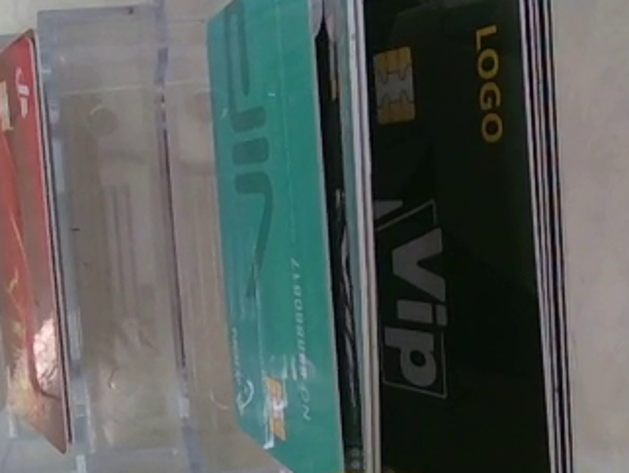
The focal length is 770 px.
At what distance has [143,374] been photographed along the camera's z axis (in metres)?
0.20

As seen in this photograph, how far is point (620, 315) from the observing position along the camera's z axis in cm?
22.2

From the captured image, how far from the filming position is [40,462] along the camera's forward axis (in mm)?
208

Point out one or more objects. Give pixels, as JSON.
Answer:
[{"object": "black VIP card", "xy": [465, 229]}, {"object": "clear tray", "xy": [104, 346]}, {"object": "teal card", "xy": [276, 229]}, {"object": "thin pale credit card", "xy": [356, 151]}, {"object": "red card", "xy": [26, 249]}]

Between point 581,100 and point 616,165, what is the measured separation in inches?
0.86

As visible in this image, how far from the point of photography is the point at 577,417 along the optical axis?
0.22 meters

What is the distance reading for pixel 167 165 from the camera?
0.20m

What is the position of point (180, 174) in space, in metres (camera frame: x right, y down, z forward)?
(-0.034, -0.016, 0.202)

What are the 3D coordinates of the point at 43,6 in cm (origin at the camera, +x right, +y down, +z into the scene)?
(-7.0, -6.0, 20.4)

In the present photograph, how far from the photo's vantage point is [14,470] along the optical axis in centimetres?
21.0

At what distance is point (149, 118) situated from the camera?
201 mm

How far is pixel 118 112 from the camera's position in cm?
20.1
